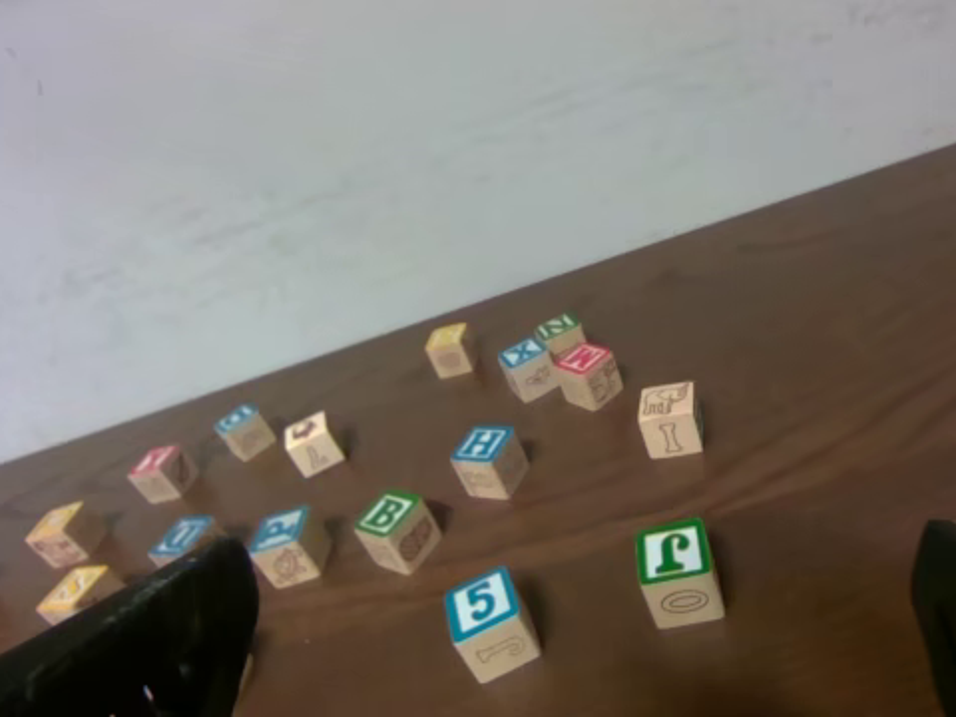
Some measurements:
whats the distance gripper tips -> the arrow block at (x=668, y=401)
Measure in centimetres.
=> 26.8
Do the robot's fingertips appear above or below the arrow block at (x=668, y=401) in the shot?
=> below
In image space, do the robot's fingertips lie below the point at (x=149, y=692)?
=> no
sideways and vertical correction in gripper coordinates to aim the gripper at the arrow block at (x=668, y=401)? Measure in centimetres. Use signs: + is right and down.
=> [5.2, 10.0]
